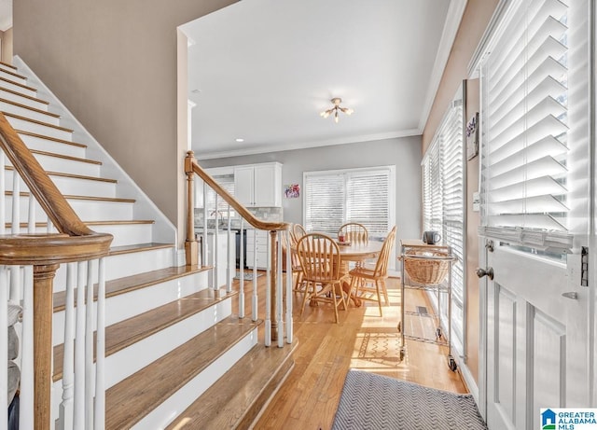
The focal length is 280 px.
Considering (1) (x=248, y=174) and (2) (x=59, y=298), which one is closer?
(2) (x=59, y=298)

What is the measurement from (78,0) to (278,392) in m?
3.91

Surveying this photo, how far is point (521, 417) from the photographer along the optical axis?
1063 mm

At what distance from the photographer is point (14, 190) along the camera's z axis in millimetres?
1057

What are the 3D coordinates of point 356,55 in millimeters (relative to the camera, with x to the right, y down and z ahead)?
(539, -1476, 2609)

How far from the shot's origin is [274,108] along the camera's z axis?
3922mm

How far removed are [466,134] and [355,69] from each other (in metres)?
1.47

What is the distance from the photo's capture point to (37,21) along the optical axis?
9.80ft

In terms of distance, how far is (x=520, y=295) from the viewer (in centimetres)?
108

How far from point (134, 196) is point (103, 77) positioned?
1.18 m

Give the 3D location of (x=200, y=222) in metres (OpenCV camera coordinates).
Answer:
(-2.03, 0.15, 5.82)

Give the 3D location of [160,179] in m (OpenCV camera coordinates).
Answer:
(-1.15, -0.30, 2.36)

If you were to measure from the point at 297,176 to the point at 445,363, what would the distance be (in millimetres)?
4297

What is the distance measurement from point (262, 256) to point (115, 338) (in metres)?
4.26

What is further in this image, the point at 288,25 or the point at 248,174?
the point at 248,174

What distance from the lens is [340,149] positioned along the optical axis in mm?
5461

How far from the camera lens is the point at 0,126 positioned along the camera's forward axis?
855 mm

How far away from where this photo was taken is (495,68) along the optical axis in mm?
1313

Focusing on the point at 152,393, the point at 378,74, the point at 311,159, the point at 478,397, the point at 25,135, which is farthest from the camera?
the point at 311,159

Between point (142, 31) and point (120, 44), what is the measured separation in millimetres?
265

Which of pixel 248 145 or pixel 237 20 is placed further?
pixel 248 145

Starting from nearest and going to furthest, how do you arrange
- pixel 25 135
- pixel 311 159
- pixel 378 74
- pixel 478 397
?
pixel 478 397 < pixel 25 135 < pixel 378 74 < pixel 311 159

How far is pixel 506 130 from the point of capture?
1.18 m
